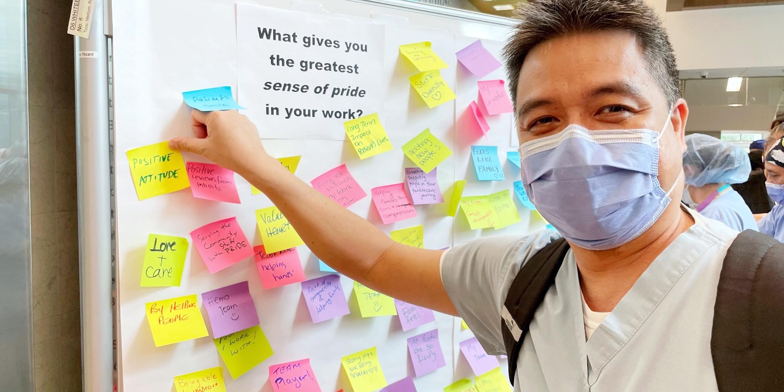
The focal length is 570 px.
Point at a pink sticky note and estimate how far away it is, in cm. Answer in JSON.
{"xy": [221, 244], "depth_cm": 81.9}
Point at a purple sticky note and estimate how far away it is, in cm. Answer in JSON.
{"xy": [230, 309], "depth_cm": 82.7}
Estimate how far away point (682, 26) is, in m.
2.719
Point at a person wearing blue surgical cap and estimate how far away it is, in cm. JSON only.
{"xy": [717, 180], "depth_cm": 212.9}
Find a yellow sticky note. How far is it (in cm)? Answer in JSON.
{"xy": [157, 170], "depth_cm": 77.3}
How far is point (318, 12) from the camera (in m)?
0.872
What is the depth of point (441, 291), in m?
0.863
